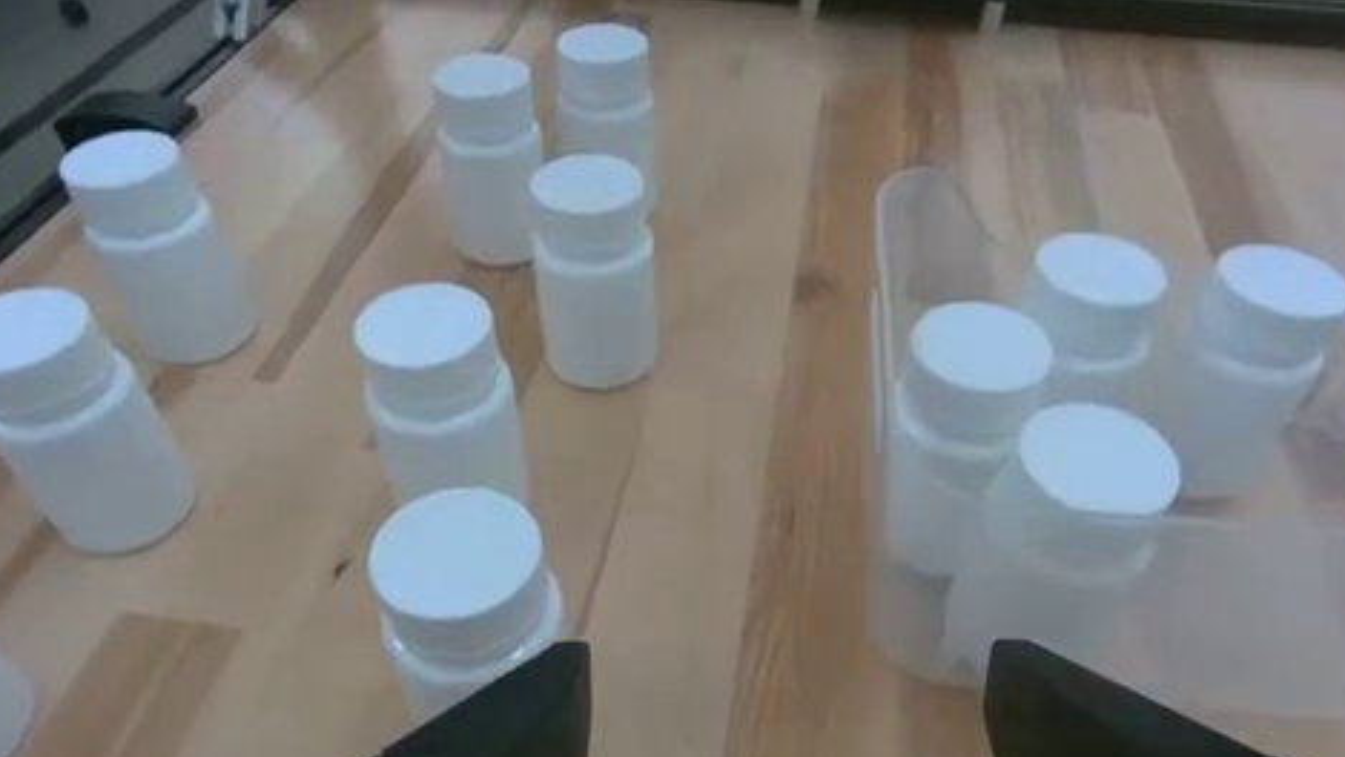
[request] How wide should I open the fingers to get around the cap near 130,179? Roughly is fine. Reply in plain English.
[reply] Around 4 cm, I'd say.
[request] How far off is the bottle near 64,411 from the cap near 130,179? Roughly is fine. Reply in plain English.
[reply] About 9 cm.
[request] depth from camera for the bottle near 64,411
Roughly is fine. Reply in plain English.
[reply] Around 24 cm.
